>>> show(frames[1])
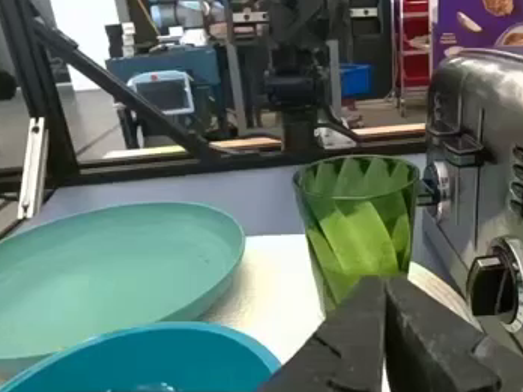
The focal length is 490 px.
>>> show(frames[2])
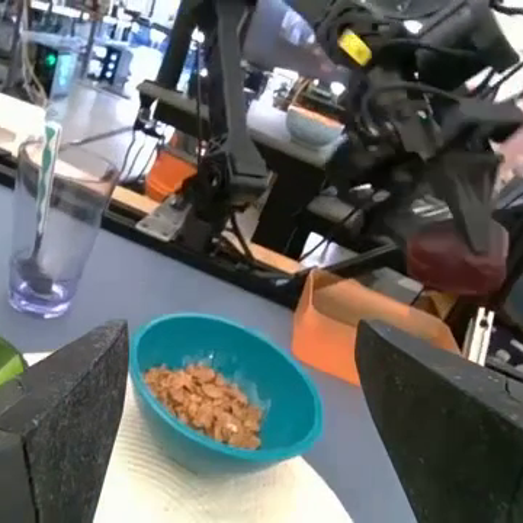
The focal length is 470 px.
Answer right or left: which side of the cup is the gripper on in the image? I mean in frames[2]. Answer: right
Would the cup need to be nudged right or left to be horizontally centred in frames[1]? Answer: left
